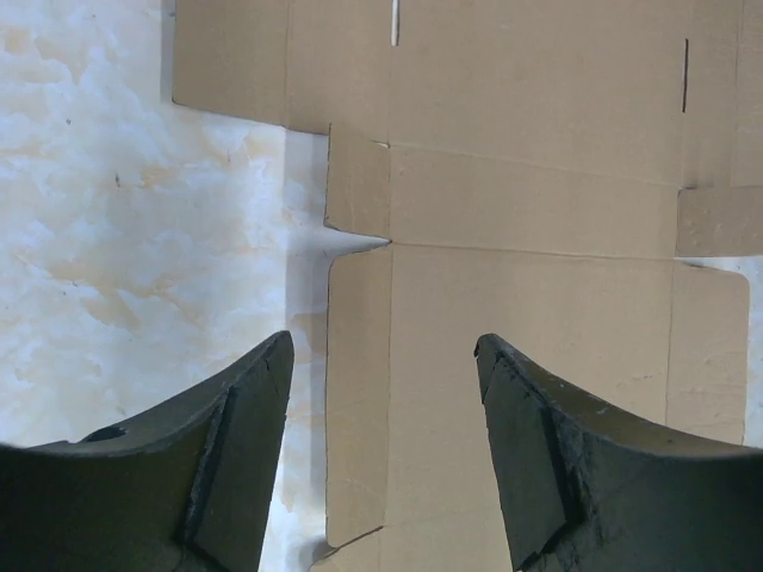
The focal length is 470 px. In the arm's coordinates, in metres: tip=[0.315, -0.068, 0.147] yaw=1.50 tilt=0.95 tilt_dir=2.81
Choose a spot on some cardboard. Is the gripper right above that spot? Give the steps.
Cardboard: at (537, 149)
Spot straight below the gripper: (316, 326)
Error right in the picture ≈ 0.155 m
Error up in the picture ≈ 0.121 m
Picture right, in the arm's axes = (cos(yaw), sin(yaw)) = (cos(1.50), sin(1.50)) = (0.071, 0.997)
Picture up, in the arm's axes = (-sin(yaw), cos(yaw)) = (-0.997, 0.071)
Move = error right × picture right + error up × picture up = 0.155 × (0.071, 0.997) + 0.121 × (-0.997, 0.071) = (-0.110, 0.163) m
Target = tip + move = (0.315, -0.068) + (-0.110, 0.163) = (0.205, 0.095) m
Length of the move = √((-0.110)² + 0.163²) = 0.197 m
Lined up (within 0.02 m)? 0.197 ≥ 0.02, so no
